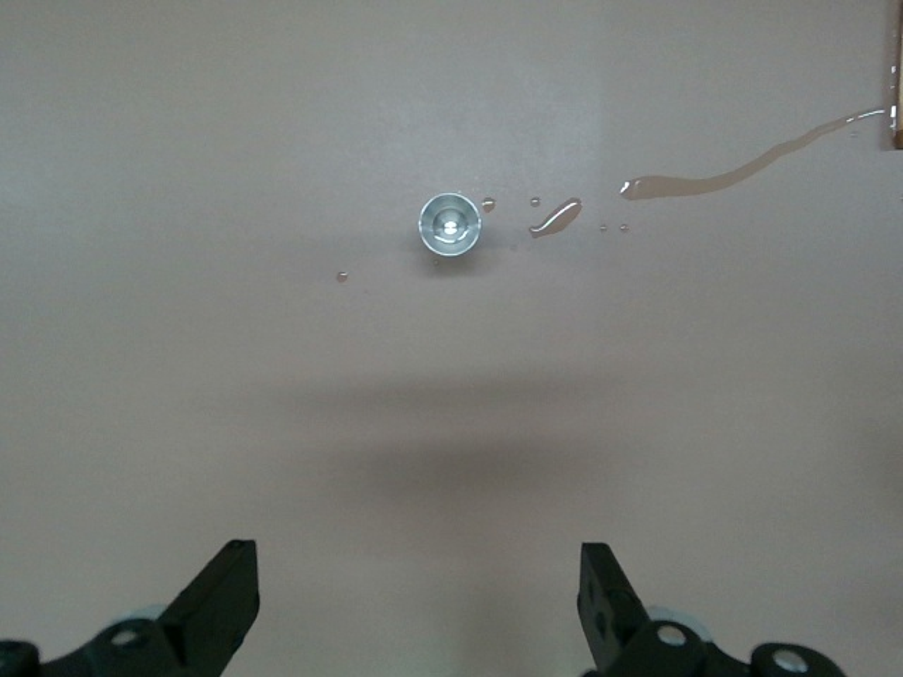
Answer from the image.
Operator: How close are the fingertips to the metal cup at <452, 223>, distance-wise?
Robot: The gap from the gripper tips to the metal cup at <452, 223> is around 40.5 centimetres.
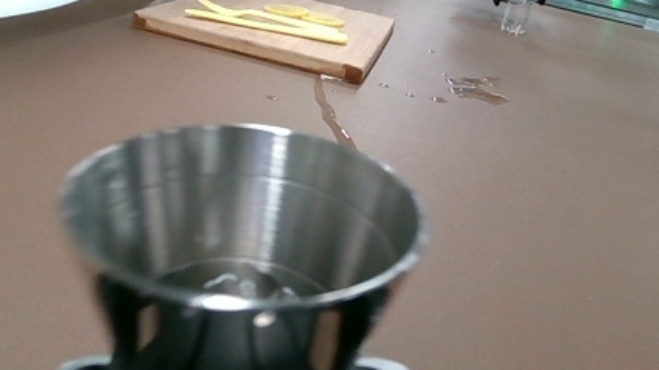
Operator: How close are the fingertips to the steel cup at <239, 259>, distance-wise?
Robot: The gap from the gripper tips to the steel cup at <239, 259> is around 5.2 centimetres.
